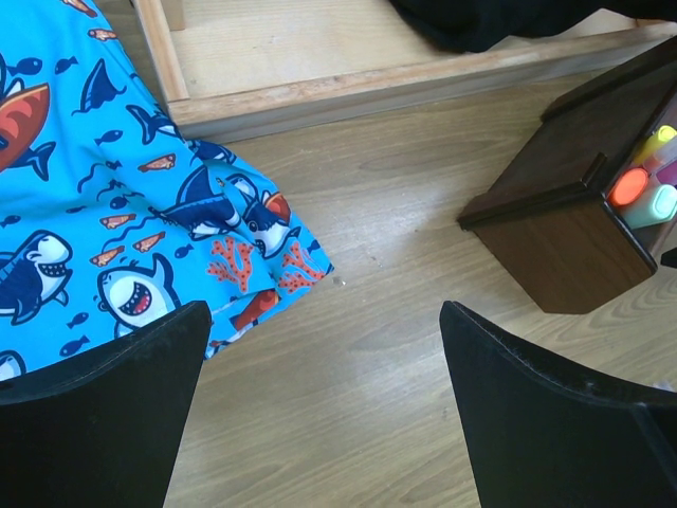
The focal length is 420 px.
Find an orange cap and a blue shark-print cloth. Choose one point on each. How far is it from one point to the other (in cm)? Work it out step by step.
Orange cap: pixel (633, 182), depth ≈ 26.6 cm
Blue shark-print cloth: pixel (132, 221), depth ≈ 30.3 cm
Difference in the image plane ≈ 34.4 cm
Depth difference = 30.3 - 26.6 = 3.7 cm
Straight-line distance = sqrt(difference in the image plane^2 + depth difference^2) = sqrt(34.4^2 + 3.7^2) = 34.6 cm
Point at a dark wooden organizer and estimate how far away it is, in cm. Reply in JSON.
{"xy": [546, 219], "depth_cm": 31.3}
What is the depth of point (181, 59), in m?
0.326
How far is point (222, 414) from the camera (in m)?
0.311
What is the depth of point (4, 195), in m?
0.260
